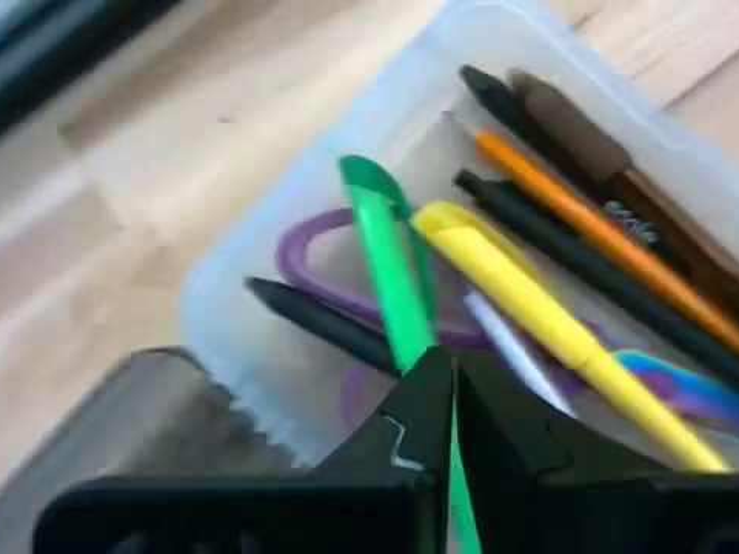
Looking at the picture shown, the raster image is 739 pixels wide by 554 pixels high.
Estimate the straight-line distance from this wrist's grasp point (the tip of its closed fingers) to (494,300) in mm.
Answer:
36

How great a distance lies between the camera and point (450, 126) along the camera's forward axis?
0.16 m

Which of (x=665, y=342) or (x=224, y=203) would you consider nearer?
(x=665, y=342)

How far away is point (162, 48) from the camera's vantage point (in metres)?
0.18

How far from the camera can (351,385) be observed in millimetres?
161

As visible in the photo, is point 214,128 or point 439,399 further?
point 214,128

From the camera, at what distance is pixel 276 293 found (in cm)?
15.3

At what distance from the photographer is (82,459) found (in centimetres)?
17.4

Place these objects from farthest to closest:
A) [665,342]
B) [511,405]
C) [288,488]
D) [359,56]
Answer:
[359,56] → [665,342] → [511,405] → [288,488]

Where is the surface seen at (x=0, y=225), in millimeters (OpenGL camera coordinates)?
(-132, 18, -187)

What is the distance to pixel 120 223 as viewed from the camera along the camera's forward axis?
0.18 metres

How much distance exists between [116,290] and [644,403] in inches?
6.88

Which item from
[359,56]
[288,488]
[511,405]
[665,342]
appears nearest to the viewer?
[288,488]

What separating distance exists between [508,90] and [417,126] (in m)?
0.03

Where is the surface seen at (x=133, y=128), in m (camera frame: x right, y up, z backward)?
(-0.083, 0.052, -0.181)

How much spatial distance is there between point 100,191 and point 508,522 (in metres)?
0.17

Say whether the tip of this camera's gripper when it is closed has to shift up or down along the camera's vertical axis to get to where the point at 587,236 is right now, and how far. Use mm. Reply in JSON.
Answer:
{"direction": "up", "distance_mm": 33}

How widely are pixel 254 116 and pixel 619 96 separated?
12.3 cm

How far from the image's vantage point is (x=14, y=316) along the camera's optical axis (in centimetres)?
18.6

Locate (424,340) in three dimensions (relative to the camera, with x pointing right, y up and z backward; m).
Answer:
(0.014, -0.016, -0.128)

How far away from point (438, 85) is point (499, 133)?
1.04 inches

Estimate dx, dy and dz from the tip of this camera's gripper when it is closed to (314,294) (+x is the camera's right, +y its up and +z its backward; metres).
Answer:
(-0.035, 0.015, -0.045)

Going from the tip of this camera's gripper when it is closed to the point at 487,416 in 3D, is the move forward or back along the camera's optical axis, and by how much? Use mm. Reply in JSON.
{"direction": "back", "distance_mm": 34}

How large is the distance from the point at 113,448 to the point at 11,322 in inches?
2.35

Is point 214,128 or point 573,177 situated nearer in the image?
point 573,177

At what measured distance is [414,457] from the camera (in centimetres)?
6.0

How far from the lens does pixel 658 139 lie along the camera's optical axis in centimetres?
15.6
